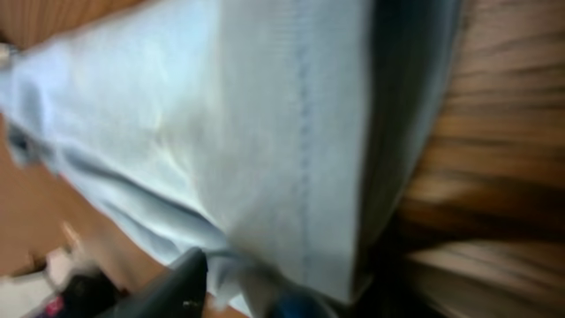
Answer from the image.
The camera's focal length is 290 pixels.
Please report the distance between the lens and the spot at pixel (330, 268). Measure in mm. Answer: roughly 89 mm
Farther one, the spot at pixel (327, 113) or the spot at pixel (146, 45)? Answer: the spot at pixel (146, 45)
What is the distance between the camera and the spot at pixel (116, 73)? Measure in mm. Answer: roughly 149 mm
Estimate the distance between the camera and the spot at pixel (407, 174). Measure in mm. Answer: roughly 71 mm
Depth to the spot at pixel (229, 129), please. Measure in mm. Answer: roughly 101 mm
